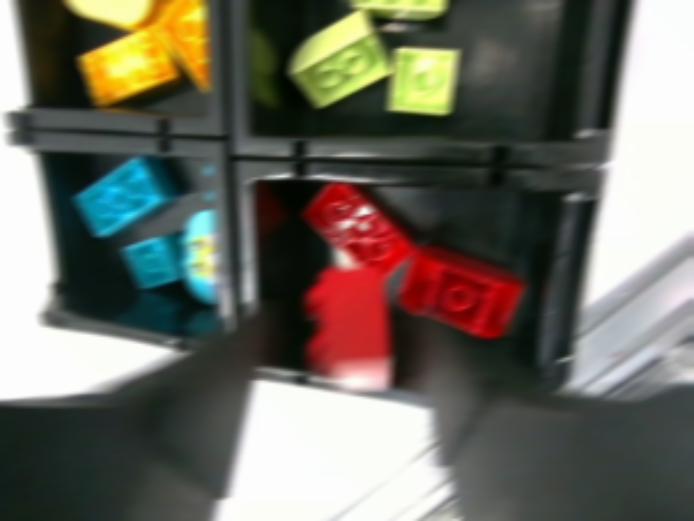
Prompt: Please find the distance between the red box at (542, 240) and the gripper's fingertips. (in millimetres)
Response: 142

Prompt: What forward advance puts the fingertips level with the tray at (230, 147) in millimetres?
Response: 93

